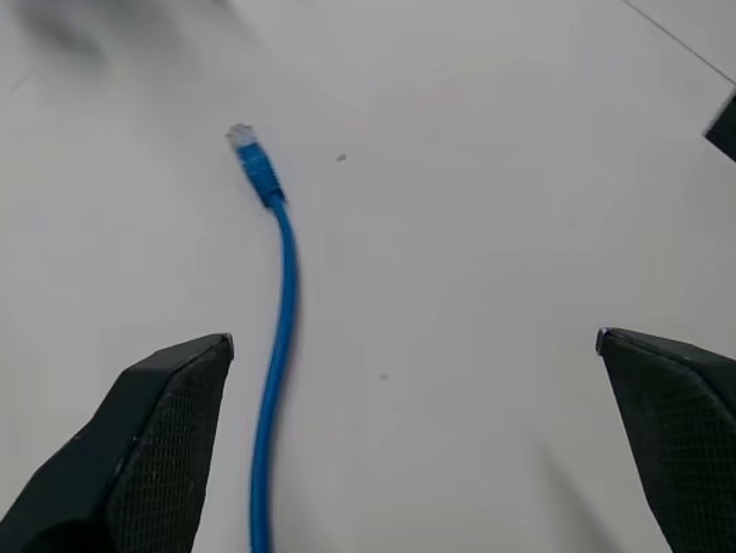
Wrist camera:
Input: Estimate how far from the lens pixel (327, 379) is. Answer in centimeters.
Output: 17.0 cm.
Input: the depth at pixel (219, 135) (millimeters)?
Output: 238 mm.
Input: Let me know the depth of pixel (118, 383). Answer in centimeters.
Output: 7.2 cm.
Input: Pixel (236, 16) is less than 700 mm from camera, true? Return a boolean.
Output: True
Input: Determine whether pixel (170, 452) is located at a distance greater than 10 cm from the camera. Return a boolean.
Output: False
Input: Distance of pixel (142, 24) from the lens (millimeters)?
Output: 283 mm.
